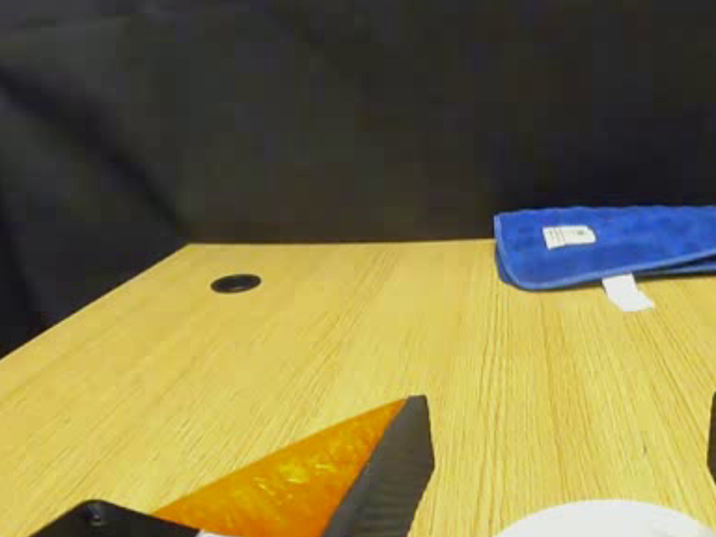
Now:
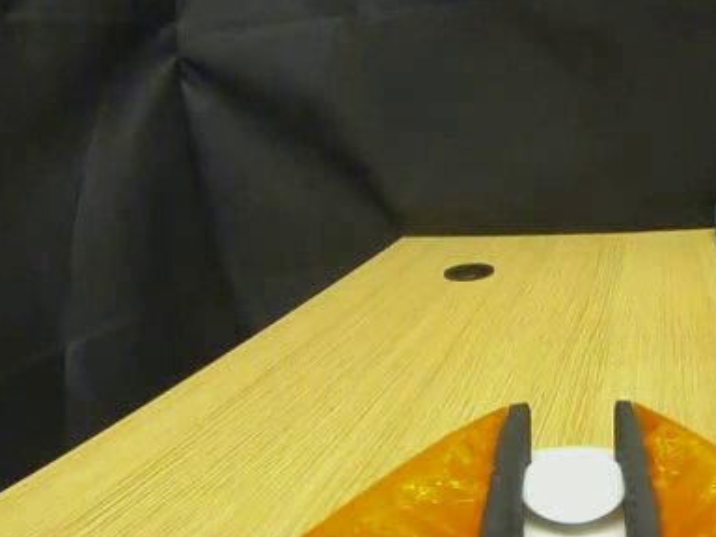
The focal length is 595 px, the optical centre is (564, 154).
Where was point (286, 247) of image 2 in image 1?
[83, 257]
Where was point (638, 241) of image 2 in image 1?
[414, 253]
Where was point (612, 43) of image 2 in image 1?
[381, 45]
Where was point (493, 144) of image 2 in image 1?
[265, 151]
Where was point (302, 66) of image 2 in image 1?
[89, 69]
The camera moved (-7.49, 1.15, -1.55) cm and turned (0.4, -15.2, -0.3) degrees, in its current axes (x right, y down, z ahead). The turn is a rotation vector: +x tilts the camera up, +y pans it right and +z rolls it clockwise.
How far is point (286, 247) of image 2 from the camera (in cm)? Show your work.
Match in image 1: (83, 257)
Lens distortion: too large to triangulate
Estimated depth: about 72.3 cm
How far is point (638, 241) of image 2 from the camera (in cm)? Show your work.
Match in image 1: (414, 253)
Lens distortion: too large to triangulate
Estimated depth: about 62.9 cm
